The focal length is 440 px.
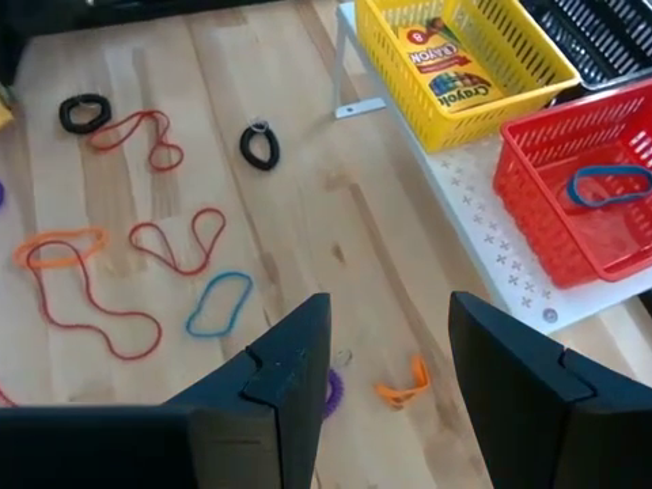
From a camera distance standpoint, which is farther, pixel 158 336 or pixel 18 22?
pixel 18 22

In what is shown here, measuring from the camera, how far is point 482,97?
1.110ft

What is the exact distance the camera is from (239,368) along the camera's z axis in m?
0.068

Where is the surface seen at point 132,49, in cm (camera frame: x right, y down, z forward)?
(-22.6, -22.9, 53.2)

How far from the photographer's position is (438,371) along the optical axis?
0.388 m

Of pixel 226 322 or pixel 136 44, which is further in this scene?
pixel 136 44

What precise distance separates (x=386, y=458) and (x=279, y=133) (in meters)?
0.340

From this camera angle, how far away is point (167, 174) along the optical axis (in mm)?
460

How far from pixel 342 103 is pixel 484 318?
46.3cm

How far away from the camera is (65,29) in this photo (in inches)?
21.07

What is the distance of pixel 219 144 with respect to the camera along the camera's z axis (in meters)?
0.480

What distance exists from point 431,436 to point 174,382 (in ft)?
0.715

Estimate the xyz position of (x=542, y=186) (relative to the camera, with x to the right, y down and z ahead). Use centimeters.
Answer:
(12.6, -3.4, 24.8)

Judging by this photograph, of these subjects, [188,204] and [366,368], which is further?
[188,204]

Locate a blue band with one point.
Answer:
(609, 184)

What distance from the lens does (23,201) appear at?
17.24 inches

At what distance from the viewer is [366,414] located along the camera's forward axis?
370mm

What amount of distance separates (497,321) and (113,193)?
17.29 inches

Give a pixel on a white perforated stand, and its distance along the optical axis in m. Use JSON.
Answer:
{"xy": [496, 258], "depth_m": 0.286}
